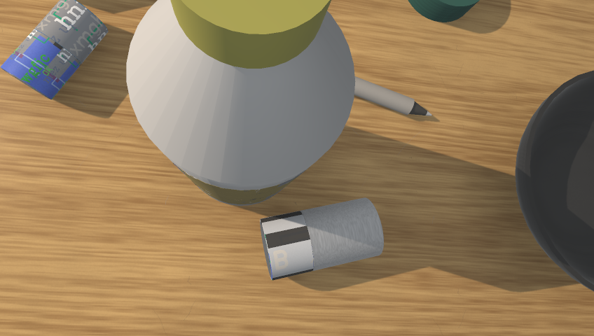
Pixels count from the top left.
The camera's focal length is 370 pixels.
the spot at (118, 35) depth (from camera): 21.8 centimetres.
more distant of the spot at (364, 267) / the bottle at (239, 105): The spot at (364, 267).
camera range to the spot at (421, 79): 24.6 centimetres.
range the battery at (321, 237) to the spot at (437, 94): 13.2 centimetres.
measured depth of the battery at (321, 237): 18.6 centimetres.
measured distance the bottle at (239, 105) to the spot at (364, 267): 16.6 centimetres.
